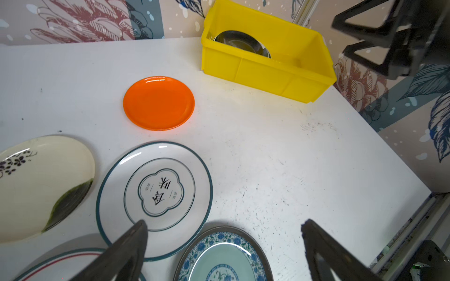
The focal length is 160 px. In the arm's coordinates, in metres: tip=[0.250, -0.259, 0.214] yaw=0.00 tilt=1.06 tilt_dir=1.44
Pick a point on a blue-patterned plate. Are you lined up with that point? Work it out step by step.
Blue-patterned plate: at (224, 256)
Spot straight below the gripper: (196, 239)
Offset right in the image ≈ 0.049 m
Offset up in the image ≈ -0.021 m
Image right, in the arm's axes = (cos(yaw), sin(yaw)) = (cos(0.00), sin(0.00)) = (1.000, 0.000)
Image up, in the arm's axes = (-sin(yaw), cos(yaw)) = (0.000, 1.000)
Move = offset right · image right + offset up · image up = 0.049 · (1.000, 0.000) + (-0.021) · (0.000, 1.000) = (0.049, -0.021) m
New position = tip + move = (0.250, -0.259) + (0.049, -0.021) = (0.299, -0.280) m
Distance to move = √(0.049² + (-0.021)²) = 0.053 m
Lined up (within 0.02 m)? 0.053 ≥ 0.02, so no
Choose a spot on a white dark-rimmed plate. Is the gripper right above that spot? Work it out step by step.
White dark-rimmed plate: at (157, 186)
Spot straight below the gripper: (196, 239)
Offset right in the image ≈ -0.076 m
Offset up in the image ≈ 0.077 m
Image right, in the arm's axes = (cos(yaw), sin(yaw)) = (cos(0.00), sin(0.00)) = (1.000, 0.000)
Image up, in the arm's axes = (-sin(yaw), cos(yaw)) = (0.000, 1.000)
Move = offset right · image right + offset up · image up = -0.076 · (1.000, 0.000) + 0.077 · (0.000, 1.000) = (-0.076, 0.077) m
New position = tip + move = (0.250, -0.259) + (-0.076, 0.077) = (0.174, -0.182) m
Distance to move = √((-0.076)² + 0.077²) = 0.108 m
Lined up (within 0.02 m)? 0.108 ≥ 0.02, so no
